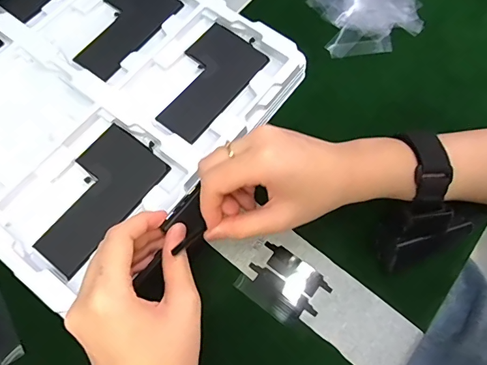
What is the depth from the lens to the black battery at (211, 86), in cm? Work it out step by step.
Opposite edges: (242, 39), (163, 126)
Physical size across the line of sight ≈ 10.1 cm
Size in pixels = √((242 − 163)² + (126 − 39)²) = 118 px
Focal length ≈ 410 px
Distance from the camera = focal length × physical size / size in pixels = 410 × 10.1 / 118 = 35.1 cm
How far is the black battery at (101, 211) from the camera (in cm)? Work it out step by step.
Opposite edges: (143, 144), (41, 254)
Physical size across the line of sight ≈ 11.5 cm
Size in pixels = √((143 − 41)² + (254 − 144)²) = 150 px
Distance from the camera = focal length × physical size / size in pixels = 410 × 11.5 / 150 = 31.4 cm
